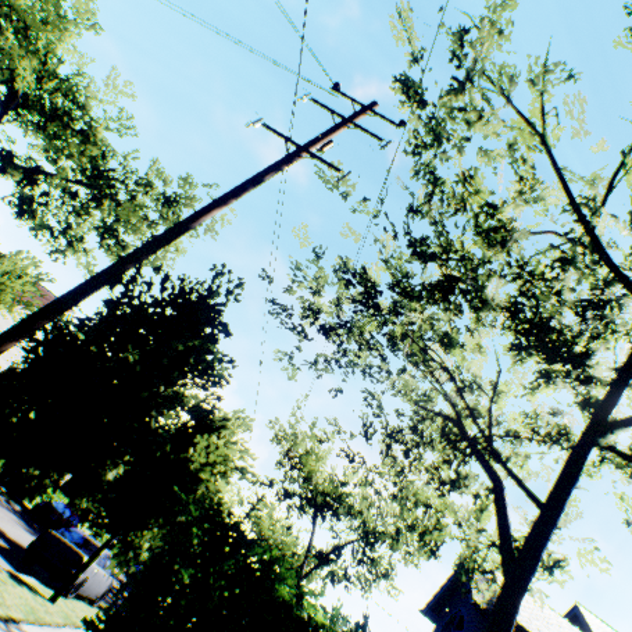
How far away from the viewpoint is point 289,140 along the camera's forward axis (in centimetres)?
937

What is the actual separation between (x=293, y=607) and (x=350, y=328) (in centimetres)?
959

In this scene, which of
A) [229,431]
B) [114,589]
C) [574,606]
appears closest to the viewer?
[229,431]

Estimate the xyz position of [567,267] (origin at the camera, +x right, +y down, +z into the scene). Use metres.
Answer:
(5.30, -1.02, 8.98)

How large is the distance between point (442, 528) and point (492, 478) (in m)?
2.06

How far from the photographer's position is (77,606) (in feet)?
47.1

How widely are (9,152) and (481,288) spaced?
2104 cm

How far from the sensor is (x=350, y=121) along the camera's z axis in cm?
1022

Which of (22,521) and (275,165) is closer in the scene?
(275,165)

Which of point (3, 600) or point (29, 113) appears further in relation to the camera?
point (29, 113)

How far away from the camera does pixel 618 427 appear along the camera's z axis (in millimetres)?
7901

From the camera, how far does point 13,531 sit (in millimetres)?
18457

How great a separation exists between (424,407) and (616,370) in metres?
7.22

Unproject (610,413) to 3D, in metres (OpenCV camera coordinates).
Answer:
(5.85, 1.92, 8.36)

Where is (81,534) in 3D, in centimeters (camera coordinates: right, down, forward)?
(-781, 734, 1537)

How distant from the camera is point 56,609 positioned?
39.1 ft

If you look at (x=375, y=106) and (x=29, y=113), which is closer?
(x=375, y=106)

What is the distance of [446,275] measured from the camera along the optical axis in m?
9.94

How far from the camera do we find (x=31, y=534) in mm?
21853

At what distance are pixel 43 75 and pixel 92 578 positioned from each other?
21.4 m

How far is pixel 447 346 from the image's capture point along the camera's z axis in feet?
34.5

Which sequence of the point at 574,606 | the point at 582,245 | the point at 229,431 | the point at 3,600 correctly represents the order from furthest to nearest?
the point at 574,606 → the point at 229,431 → the point at 3,600 → the point at 582,245

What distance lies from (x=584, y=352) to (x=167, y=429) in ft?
29.5
